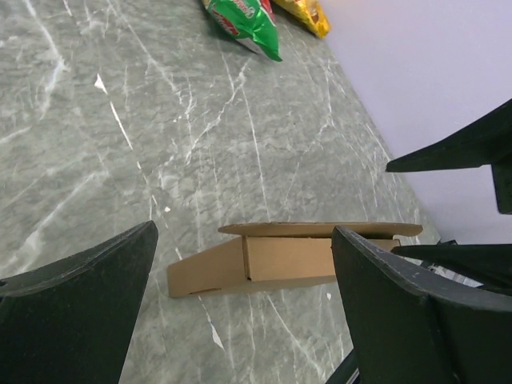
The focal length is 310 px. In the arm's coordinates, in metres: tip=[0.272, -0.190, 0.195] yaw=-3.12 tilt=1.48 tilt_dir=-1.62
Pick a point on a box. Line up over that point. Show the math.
Box: pixel (289, 258)
Going straight down, the gripper lands at: (130, 304)
Offset right in the image ≈ 0.071 m
Offset up in the image ≈ 0.017 m
Image right, in the arm's axes = (cos(yaw), sin(yaw)) = (cos(-3.12), sin(-3.12)) = (-1.000, -0.022)
Image up, in the arm's axes = (-sin(yaw), cos(yaw)) = (0.022, -1.000)
Move = offset right × image right + offset up × image up = 0.071 × (-1.000, -0.022) + 0.017 × (0.022, -1.000) = (-0.071, -0.019) m
Goal = tip + move = (0.272, -0.190) + (-0.071, -0.019) = (0.201, -0.209) m
Length of the move = √((-0.071)² + (-0.019)²) = 0.073 m
Already lined up (within 0.02 m)? 0.073 ≥ 0.02, so no
